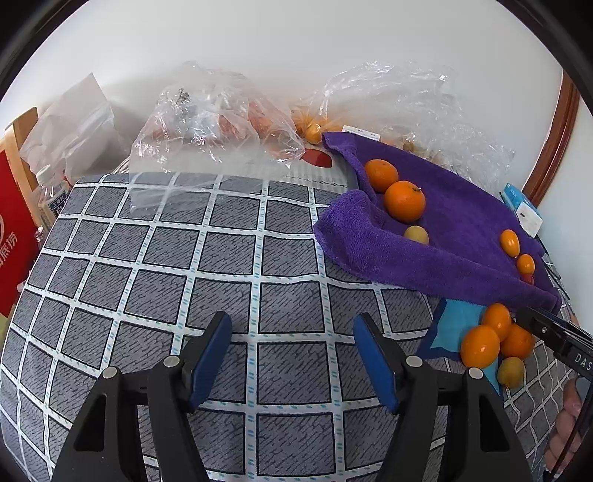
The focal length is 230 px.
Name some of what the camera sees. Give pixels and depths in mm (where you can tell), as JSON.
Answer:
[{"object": "red bag", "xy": [14, 237]}, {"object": "water bottle", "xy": [50, 193]}, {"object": "checked tablecloth", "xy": [185, 259], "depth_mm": 140}]

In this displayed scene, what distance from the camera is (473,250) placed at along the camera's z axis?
20.2 cm

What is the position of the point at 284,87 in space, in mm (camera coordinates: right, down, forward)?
(-14, -293, 315)

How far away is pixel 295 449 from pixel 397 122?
432 millimetres

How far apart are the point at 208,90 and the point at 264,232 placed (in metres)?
0.207

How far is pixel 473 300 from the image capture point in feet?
0.496

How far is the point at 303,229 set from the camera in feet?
0.569

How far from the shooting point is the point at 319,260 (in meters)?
0.154

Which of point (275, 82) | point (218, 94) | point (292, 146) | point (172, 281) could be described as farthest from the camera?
point (275, 82)

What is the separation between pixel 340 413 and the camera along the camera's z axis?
9.4 cm

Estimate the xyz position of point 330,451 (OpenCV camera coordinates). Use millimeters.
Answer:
(18, 94, 80)

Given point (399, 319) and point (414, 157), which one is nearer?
point (399, 319)

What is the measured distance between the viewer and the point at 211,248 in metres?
0.149

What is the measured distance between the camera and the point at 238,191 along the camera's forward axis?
0.605 feet

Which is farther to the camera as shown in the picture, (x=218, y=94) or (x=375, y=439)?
(x=218, y=94)

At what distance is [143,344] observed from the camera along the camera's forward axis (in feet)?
0.325

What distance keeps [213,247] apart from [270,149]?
113 millimetres

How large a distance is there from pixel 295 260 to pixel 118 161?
39.5cm
